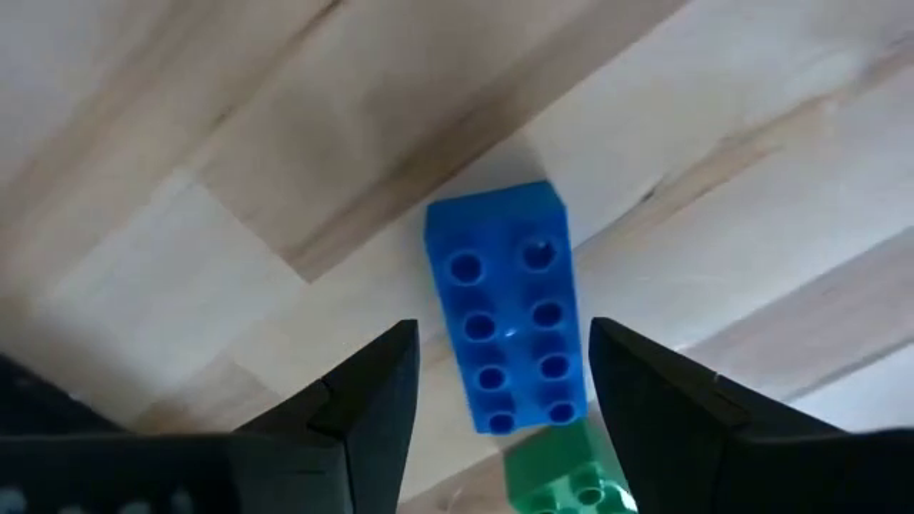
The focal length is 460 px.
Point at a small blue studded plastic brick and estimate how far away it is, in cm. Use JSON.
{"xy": [496, 233], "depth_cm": 9.9}
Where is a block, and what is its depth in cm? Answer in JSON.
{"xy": [563, 470], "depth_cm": 14.3}
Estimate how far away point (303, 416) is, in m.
0.063
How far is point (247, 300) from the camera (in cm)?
12.6
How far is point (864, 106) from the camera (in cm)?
10.9
